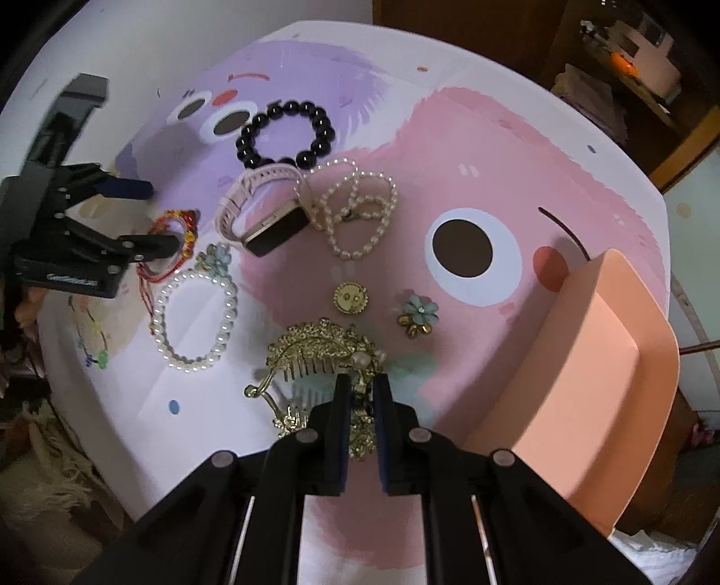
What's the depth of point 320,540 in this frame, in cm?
12.8
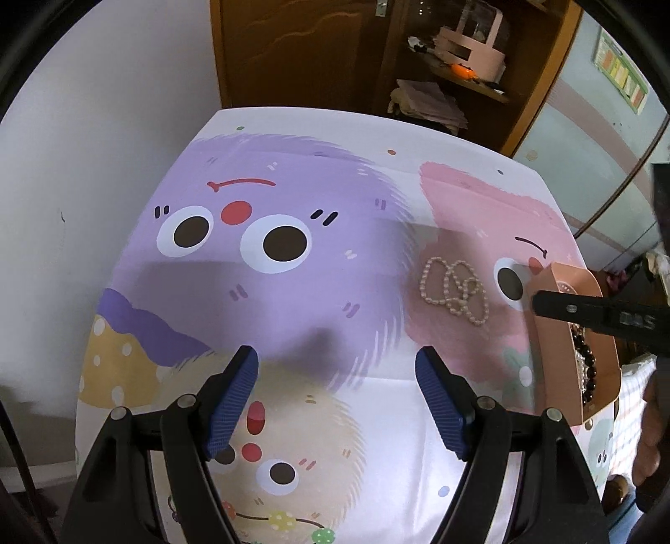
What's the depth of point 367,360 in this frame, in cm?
19.2
